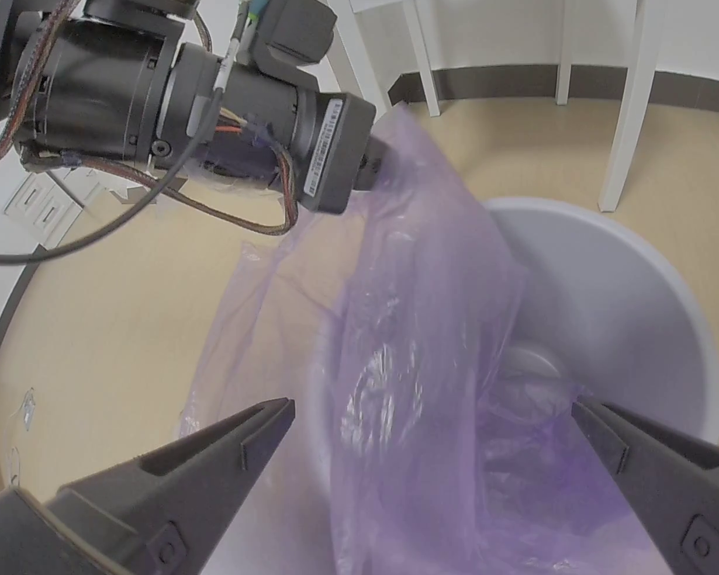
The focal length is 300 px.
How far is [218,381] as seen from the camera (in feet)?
1.699

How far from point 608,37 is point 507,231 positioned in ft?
2.288

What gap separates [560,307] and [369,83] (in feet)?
1.079

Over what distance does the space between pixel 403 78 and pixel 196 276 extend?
28.88 inches

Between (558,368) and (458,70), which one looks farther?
(458,70)

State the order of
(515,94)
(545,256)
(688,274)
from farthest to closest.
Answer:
1. (515,94)
2. (688,274)
3. (545,256)

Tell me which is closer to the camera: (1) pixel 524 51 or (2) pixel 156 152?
(2) pixel 156 152

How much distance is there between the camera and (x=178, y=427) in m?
0.512

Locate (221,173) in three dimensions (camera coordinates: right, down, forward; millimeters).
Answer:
(-62, -48, 124)

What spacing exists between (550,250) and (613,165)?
0.311 m

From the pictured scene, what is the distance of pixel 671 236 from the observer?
31.1cm

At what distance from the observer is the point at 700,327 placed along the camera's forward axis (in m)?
0.095

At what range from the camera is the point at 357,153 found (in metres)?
0.119

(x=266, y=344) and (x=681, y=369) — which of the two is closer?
(x=681, y=369)

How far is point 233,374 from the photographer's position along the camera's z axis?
1.691 feet

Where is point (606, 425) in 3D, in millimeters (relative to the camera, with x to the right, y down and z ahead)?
(67, 42, 64)

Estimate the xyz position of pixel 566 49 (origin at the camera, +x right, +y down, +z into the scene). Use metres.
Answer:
(0.423, -0.512, 0.426)

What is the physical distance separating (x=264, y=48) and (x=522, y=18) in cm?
71.4

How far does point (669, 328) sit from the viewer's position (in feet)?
0.361

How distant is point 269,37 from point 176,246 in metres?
0.871

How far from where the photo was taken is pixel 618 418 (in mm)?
62

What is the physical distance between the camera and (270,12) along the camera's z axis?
9.7 centimetres

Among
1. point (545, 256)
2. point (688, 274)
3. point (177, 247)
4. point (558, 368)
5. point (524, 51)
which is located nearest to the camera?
point (545, 256)
